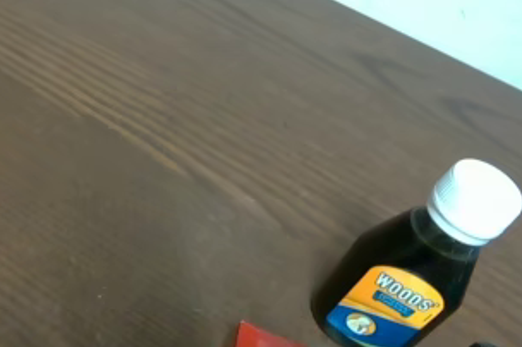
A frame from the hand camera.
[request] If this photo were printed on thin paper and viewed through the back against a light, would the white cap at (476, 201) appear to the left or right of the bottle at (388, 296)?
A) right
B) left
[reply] B)
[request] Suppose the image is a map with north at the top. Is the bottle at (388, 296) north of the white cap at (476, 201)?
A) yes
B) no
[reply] B)
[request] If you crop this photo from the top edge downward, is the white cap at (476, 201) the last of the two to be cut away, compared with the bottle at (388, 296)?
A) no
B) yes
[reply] A)
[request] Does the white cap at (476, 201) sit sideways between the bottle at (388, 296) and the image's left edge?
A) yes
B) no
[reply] B)
